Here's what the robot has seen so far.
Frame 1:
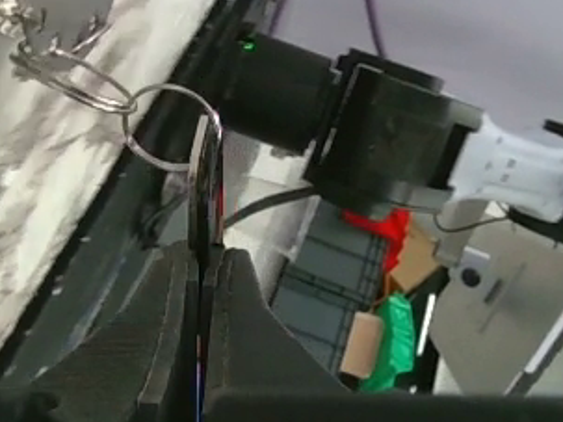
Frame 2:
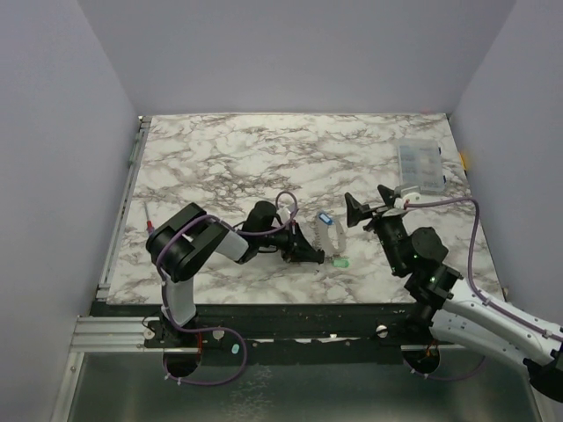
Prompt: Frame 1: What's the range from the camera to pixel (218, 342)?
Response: 9.5 centimetres.

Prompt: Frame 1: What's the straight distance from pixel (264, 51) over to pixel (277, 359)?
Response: Around 34.6 centimetres, point to point.

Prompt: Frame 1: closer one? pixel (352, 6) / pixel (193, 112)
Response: Should be pixel (193, 112).

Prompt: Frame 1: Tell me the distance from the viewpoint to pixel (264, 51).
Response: Somewhere near 41.7 centimetres.

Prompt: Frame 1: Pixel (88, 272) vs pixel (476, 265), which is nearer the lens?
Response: Closer: pixel (88, 272)

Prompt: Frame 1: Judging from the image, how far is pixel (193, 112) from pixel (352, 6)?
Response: roughly 39.2 centimetres

